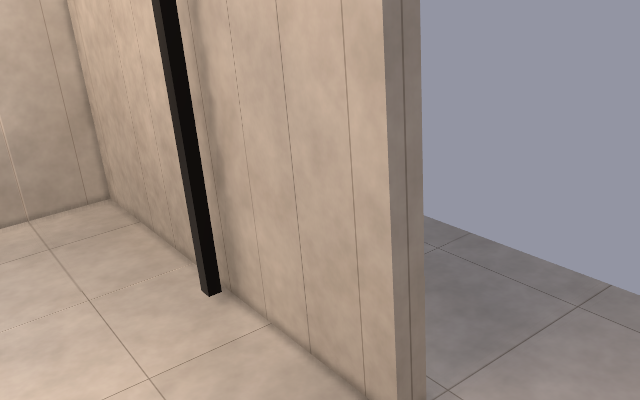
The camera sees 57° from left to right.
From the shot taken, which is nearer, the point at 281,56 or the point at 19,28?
the point at 281,56

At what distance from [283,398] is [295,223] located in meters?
0.472

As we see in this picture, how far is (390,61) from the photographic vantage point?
45.98 inches

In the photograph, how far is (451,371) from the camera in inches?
64.71

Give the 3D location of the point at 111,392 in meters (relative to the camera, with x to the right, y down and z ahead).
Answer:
(-0.589, 0.544, 1.674)

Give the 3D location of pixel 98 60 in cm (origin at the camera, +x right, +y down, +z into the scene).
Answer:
(-100.6, -63.3, 269.0)

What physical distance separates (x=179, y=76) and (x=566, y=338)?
54.51 inches

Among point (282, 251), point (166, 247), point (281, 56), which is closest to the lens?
point (281, 56)

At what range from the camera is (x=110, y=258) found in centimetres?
250.1

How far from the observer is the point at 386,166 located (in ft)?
4.075

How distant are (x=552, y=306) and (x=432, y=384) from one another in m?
0.560

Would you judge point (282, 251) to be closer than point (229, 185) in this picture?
Yes

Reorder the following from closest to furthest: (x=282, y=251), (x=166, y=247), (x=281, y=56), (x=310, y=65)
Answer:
(x=310, y=65) < (x=281, y=56) < (x=282, y=251) < (x=166, y=247)

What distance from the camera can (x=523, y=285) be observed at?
6.687ft

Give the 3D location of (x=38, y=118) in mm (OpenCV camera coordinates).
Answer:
(-1375, -398, 2894)

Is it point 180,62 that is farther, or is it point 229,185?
point 229,185

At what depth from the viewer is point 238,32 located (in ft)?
5.216

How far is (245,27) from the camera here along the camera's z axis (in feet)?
5.095

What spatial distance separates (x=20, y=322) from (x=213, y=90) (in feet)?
3.547

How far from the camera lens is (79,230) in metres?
2.819

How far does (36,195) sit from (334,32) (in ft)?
7.468

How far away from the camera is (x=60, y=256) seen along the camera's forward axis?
2559mm

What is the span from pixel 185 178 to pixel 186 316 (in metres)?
0.482
